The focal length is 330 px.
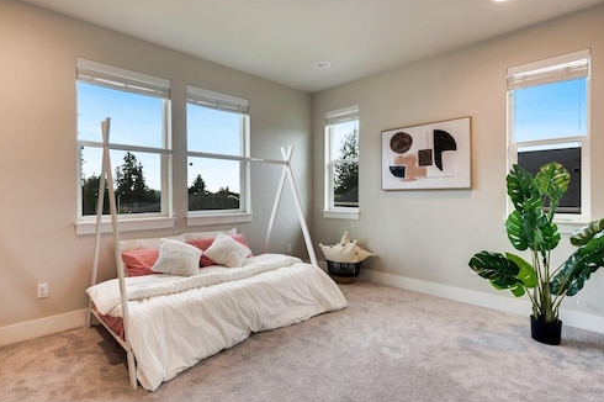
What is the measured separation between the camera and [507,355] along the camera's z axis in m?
2.55

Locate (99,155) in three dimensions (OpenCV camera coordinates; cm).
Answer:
(-193, -43, 294)

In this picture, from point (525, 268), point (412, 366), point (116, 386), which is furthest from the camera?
point (525, 268)

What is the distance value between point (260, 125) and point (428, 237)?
2.48 meters

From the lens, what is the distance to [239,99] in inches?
161

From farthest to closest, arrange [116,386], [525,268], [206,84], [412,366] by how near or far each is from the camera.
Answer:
[206,84]
[525,268]
[412,366]
[116,386]

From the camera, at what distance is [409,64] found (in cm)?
404

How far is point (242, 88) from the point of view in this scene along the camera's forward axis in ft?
13.5

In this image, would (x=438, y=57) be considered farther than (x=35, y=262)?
Yes

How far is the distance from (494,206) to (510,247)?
1.36 feet

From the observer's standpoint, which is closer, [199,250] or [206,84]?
[199,250]

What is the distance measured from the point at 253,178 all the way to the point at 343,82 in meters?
1.85

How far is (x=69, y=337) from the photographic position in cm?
256

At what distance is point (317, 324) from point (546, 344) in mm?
1755

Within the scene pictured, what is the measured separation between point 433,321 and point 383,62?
9.35 feet

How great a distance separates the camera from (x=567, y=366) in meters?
2.42

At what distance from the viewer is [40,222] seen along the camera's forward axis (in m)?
2.55

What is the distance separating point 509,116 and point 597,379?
7.42ft

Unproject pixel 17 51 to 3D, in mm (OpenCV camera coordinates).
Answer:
(-2283, -1203, 2410)

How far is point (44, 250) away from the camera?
257 centimetres

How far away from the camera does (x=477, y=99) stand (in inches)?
141

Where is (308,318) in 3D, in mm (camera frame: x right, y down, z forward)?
(45, 1090, 3106)

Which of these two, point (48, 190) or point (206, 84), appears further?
point (206, 84)
